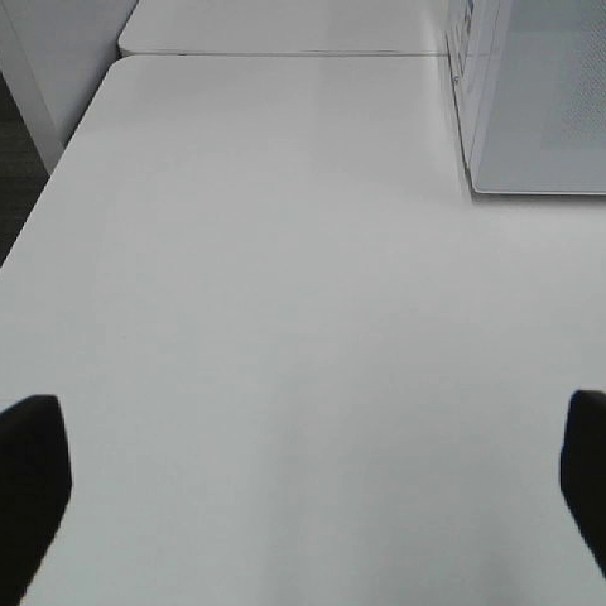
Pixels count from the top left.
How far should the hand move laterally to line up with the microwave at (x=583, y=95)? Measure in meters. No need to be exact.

0.19 meters to the right

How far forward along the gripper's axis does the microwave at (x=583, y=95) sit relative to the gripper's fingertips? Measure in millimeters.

350 millimeters

